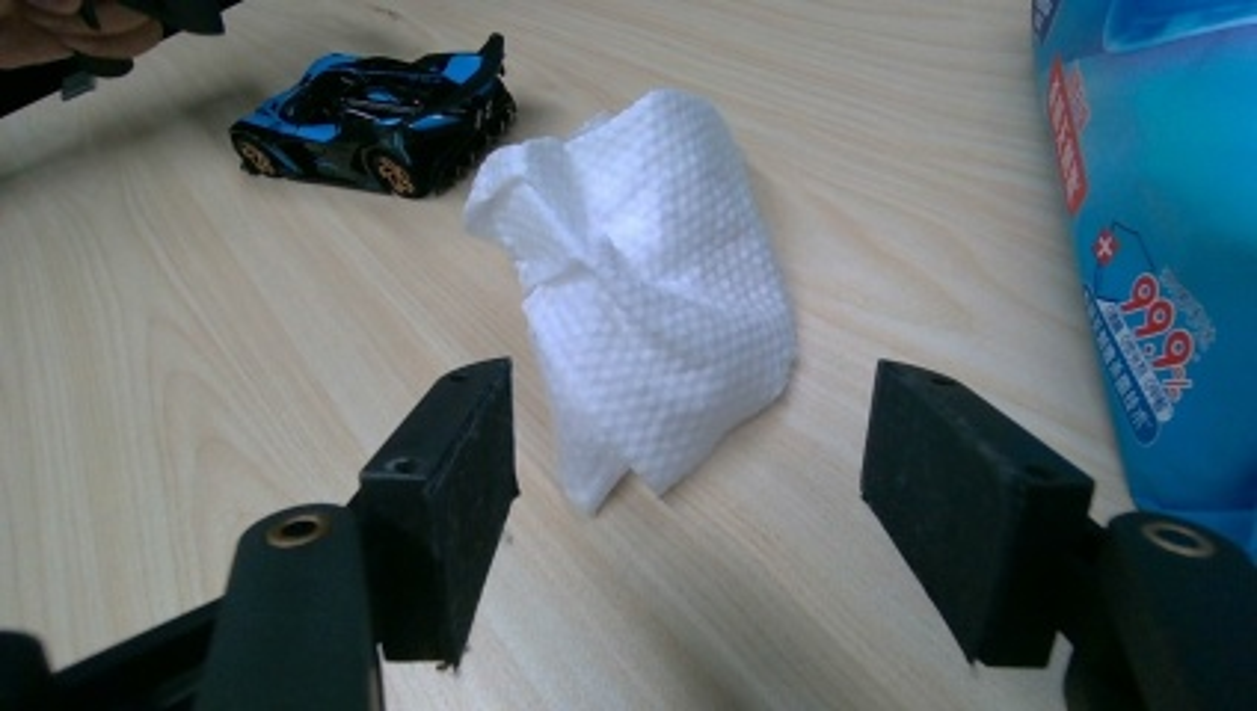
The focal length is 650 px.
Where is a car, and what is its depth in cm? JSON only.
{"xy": [386, 125], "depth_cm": 24.0}
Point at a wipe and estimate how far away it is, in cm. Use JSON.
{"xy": [1145, 63], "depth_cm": 12.9}
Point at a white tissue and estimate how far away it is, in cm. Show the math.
Position in the image: (618, 205)
Edges: (582, 131), (703, 459)
Size in the image = √((703 − 582)² + (459 − 131)²) = 350 px
Real size ≈ 9.1 cm
Distance from the camera = focal length × real size / size in the image = 650 × 9.1 / 350 = 16.9 cm
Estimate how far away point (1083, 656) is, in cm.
6.3
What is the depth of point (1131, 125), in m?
0.13
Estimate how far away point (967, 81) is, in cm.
22.3
